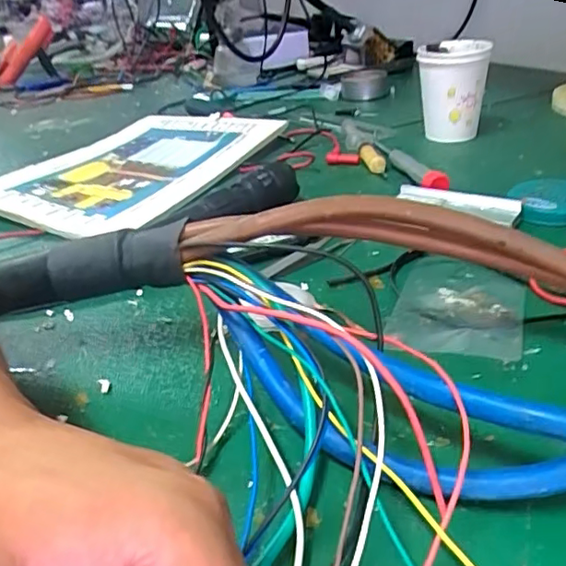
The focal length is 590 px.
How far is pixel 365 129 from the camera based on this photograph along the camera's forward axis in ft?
2.262

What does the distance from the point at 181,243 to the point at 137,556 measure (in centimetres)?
18.0

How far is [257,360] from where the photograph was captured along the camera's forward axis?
27.6cm

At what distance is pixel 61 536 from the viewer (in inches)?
5.11

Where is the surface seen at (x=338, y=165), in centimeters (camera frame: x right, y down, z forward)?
(5.7, -12.0, 60.6)

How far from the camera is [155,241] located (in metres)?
0.296

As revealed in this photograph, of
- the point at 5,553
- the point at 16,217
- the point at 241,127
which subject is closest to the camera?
the point at 5,553

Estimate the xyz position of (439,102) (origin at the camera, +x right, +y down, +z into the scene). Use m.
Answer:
(0.165, -0.190, 0.623)

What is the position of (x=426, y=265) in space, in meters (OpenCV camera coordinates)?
(0.099, -0.012, 0.407)

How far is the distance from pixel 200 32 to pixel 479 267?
116.3 cm

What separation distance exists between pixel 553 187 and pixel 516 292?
15.5 cm

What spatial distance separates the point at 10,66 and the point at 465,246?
4.410 ft

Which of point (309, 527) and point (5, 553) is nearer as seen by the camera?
point (5, 553)

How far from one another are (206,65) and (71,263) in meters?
1.058

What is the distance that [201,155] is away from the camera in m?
0.651

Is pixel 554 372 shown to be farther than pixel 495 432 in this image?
Yes

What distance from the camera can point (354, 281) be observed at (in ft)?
1.264

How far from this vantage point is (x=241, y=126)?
0.687 meters

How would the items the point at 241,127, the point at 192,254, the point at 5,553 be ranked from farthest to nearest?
the point at 241,127
the point at 192,254
the point at 5,553

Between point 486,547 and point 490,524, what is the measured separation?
0.011m

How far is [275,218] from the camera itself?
282 millimetres

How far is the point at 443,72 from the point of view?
609 millimetres

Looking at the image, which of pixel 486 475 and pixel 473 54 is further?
pixel 473 54
